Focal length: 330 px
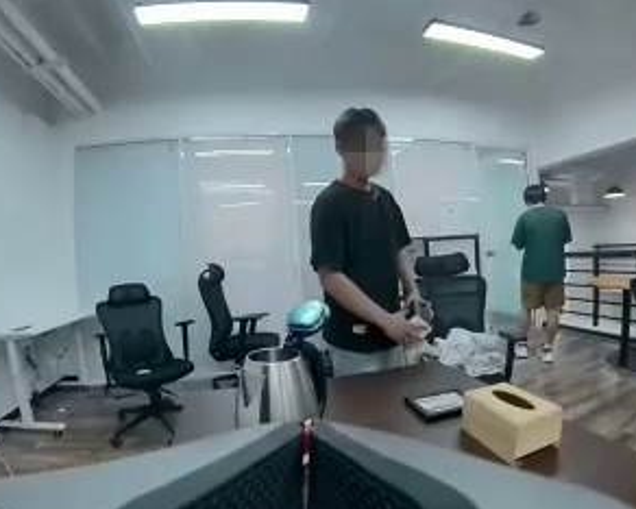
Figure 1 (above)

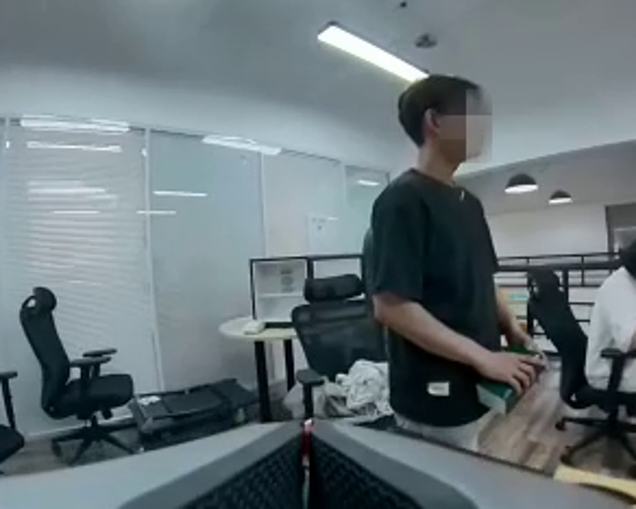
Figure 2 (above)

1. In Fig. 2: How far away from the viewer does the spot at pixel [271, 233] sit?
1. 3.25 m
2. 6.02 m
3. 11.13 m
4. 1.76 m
1. 3.25 m
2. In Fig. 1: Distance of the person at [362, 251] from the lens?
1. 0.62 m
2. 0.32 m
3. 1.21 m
3. 1.21 m
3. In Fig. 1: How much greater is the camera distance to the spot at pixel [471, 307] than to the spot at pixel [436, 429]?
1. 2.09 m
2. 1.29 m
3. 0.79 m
2. 1.29 m
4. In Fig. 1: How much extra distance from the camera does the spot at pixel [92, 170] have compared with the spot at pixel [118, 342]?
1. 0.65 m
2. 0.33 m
1. 0.65 m
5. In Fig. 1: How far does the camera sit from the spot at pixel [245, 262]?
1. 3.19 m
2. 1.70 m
1. 3.19 m
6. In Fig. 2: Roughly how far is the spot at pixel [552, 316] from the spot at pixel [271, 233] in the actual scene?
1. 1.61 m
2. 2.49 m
2. 2.49 m
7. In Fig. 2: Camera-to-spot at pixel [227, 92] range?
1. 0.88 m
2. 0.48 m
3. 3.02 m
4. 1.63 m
3. 3.02 m
